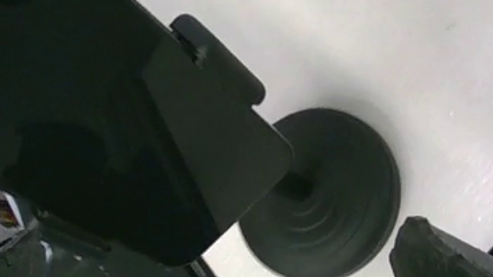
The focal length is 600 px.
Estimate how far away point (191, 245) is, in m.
0.233
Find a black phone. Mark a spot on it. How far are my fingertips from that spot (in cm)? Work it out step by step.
Where the fingertips would meet: at (221, 234), depth ≈ 14.9 cm
Black phone: at (14, 67), depth ≈ 16.0 cm
Ahead = object depth - fingertip depth = 16.0 - 14.9 = 1.1 cm
Right of the fingertips ≈ -5.5 cm
Down from the fingertips ≈ -4.3 cm
Total distance = sqrt(ahead^2 + right^2 + down^2) = sqrt(1.1^2 + (-5.5)^2 + (-4.3)^2) = 7.1 cm
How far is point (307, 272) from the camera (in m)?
0.375
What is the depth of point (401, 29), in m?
0.382
